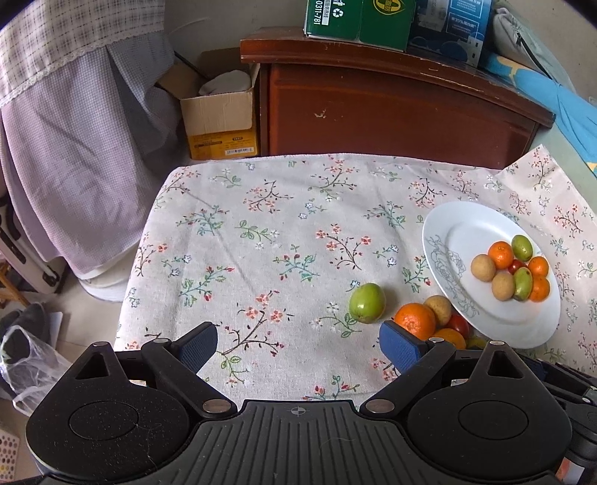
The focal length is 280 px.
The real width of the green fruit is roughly 1.2 in.
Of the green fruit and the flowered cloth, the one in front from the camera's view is the green fruit.
